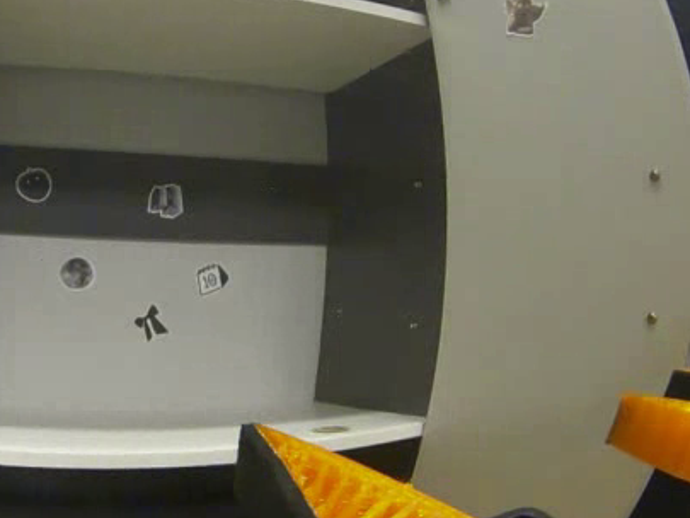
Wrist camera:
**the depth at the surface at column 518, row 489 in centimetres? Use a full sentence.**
In camera coordinates, the surface at column 518, row 489 has a depth of 36.9 cm.

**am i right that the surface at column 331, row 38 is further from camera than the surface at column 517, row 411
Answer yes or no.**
yes

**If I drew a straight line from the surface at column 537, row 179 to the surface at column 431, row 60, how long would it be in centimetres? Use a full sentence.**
As the crow flies, the surface at column 537, row 179 to the surface at column 431, row 60 is 18.4 cm.

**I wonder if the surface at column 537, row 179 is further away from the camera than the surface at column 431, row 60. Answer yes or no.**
no

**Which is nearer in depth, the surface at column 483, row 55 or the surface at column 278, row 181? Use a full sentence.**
Weighing the surface at column 483, row 55 against the surface at column 278, row 181 for camera distance, the nearer is the surface at column 483, row 55.

